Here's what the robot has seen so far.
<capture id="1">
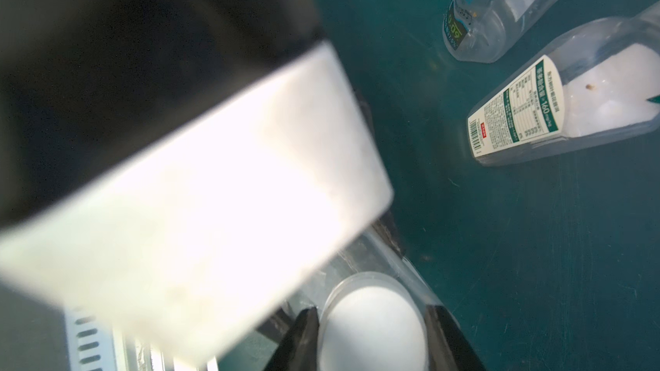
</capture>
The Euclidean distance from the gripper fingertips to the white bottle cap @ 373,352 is 1.0 cm.
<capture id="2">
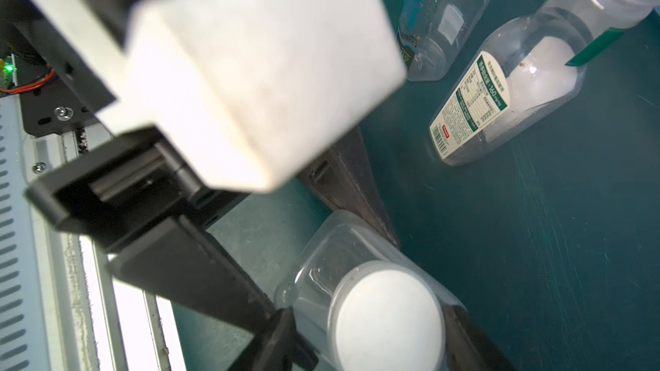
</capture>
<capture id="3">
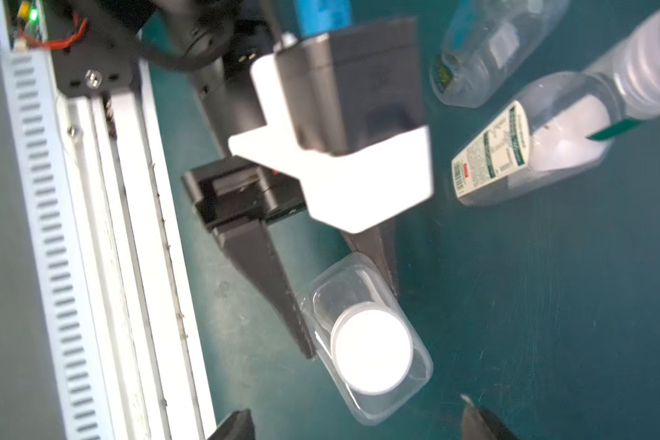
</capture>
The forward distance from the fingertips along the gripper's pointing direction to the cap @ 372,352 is 4.5 cm.
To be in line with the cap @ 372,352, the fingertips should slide 0.8 cm to the right.
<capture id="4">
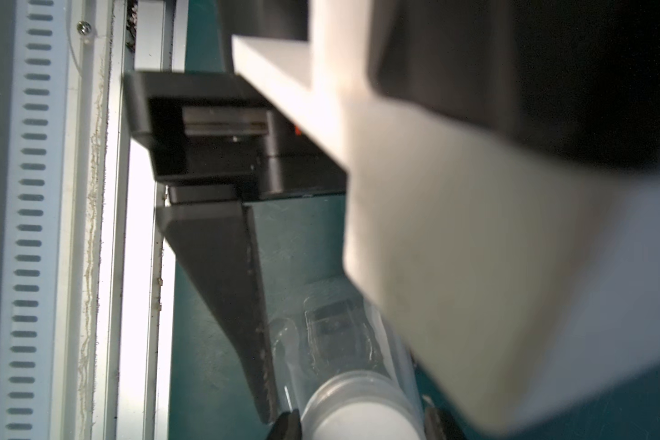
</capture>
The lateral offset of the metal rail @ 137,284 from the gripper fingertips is 17.6 cm to the left.
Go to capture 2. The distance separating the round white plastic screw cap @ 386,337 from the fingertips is 1.1 cm.
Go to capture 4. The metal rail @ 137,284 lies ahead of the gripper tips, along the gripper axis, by 14.6 cm.
